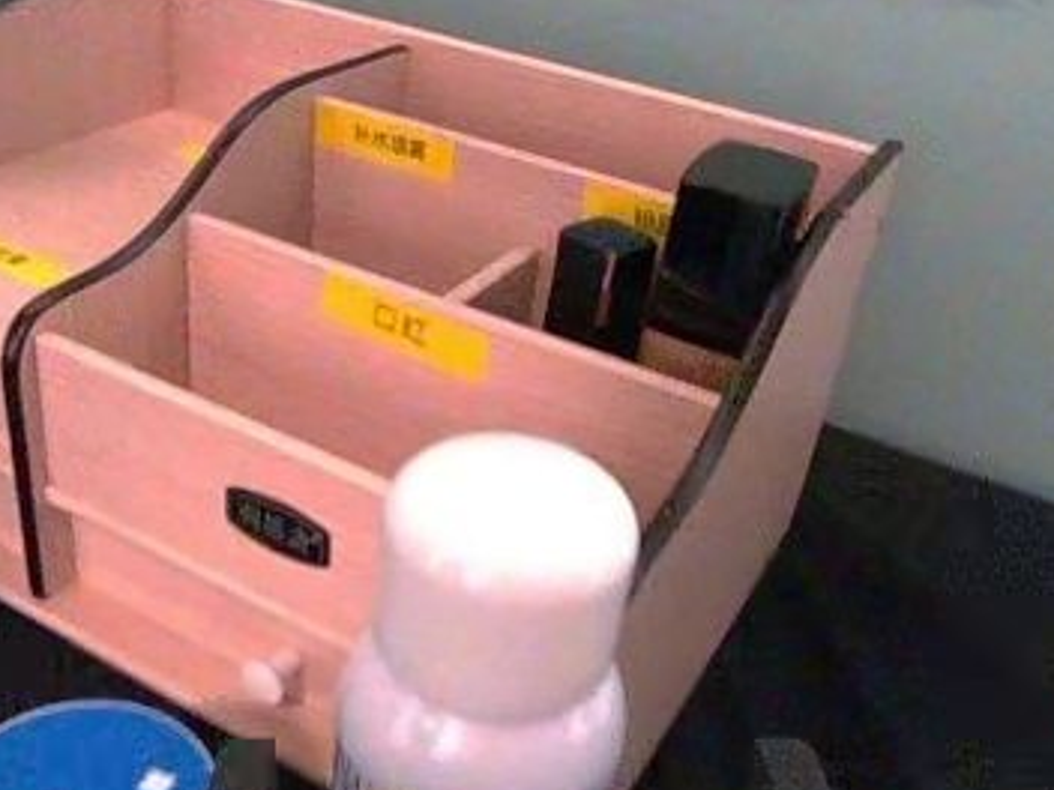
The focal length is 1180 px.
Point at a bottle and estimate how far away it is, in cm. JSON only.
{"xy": [483, 704], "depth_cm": 15.8}
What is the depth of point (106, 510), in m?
0.308
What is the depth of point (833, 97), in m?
0.429
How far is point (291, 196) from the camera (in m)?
0.369
